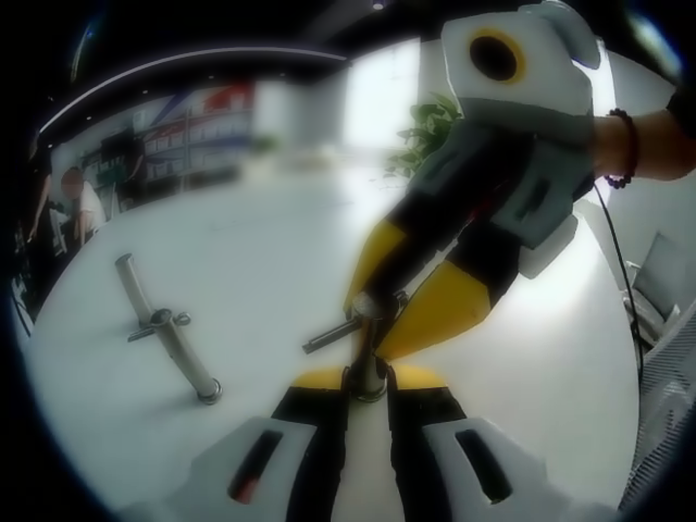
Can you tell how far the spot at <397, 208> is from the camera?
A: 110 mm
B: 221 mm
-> A
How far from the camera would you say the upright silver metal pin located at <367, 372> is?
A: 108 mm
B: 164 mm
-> A
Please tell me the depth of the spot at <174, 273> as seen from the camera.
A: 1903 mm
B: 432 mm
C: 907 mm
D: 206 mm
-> D
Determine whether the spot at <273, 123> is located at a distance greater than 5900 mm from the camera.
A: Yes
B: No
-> B
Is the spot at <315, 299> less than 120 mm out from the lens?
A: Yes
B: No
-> B
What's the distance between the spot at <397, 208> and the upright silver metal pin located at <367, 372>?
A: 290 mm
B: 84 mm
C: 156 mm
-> B
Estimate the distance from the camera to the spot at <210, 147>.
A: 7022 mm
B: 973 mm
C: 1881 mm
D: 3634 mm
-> D
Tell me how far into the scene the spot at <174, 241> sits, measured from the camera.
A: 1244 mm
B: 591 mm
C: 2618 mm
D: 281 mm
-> D
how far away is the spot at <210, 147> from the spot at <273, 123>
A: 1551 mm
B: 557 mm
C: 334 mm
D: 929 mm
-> A
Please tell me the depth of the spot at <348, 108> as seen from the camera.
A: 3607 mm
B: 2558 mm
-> A
